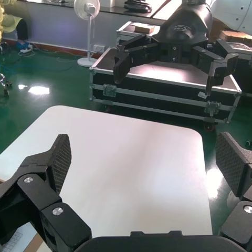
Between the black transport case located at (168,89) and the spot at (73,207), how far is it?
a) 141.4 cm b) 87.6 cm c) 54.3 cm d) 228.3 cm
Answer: a
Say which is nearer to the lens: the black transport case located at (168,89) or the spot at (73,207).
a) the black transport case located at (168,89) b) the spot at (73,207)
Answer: b
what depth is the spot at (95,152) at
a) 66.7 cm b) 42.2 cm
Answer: a
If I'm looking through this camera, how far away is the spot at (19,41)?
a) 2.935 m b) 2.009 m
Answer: a
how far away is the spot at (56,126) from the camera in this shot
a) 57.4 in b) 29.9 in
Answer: b
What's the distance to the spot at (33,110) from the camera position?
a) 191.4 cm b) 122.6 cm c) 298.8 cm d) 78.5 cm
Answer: a
